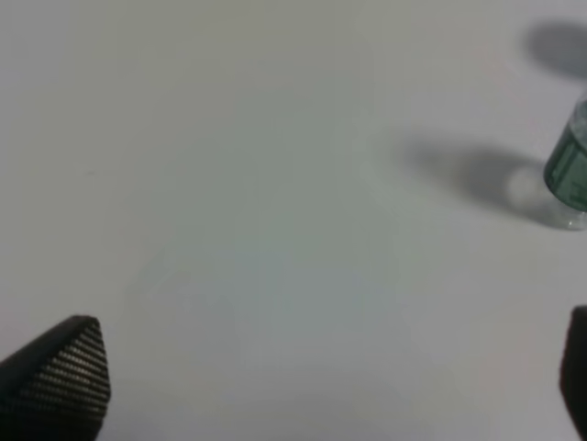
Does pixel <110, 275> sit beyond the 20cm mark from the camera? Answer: yes
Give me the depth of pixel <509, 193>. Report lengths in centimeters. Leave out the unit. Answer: 34
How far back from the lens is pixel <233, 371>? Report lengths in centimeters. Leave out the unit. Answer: 27
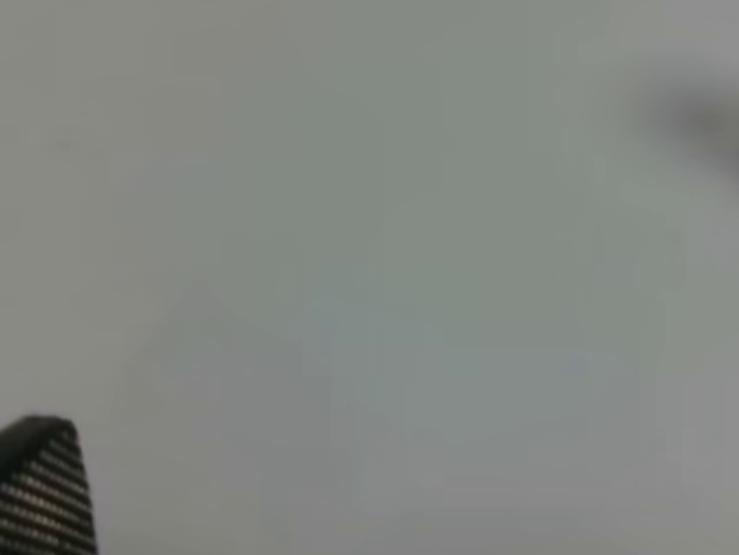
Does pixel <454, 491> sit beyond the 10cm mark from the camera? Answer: yes
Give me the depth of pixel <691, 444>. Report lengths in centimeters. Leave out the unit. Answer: 28
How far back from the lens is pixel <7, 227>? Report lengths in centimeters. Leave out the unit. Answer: 34
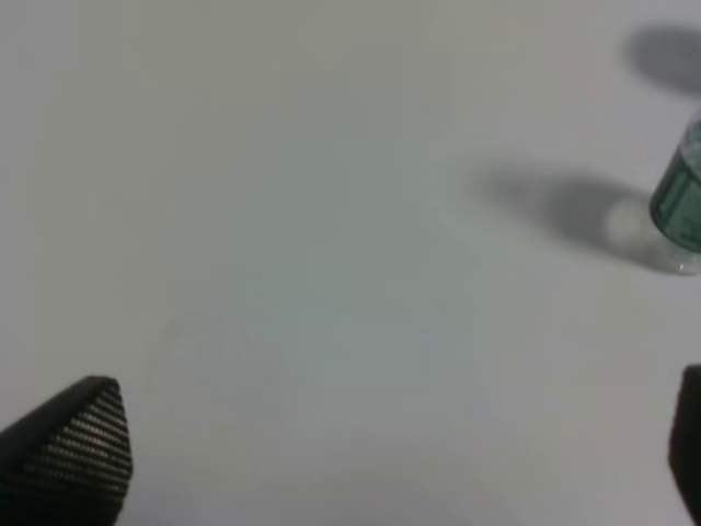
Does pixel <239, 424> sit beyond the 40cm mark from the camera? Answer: no
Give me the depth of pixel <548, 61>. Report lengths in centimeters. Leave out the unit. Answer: 44
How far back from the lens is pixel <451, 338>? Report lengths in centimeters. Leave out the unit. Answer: 30
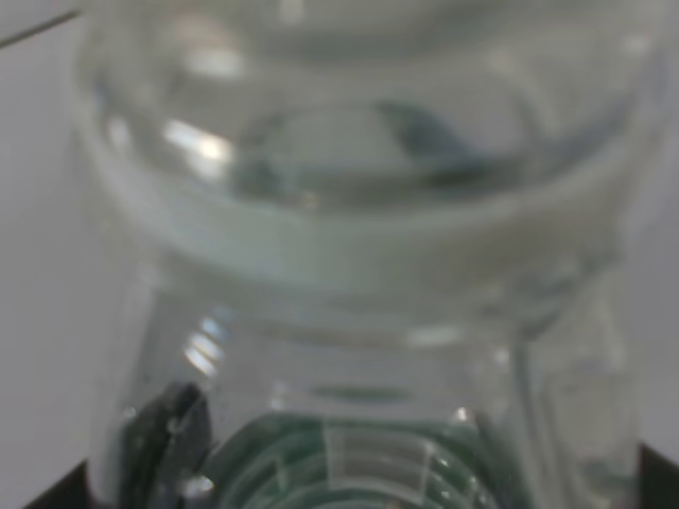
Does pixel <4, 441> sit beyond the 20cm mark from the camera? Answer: yes
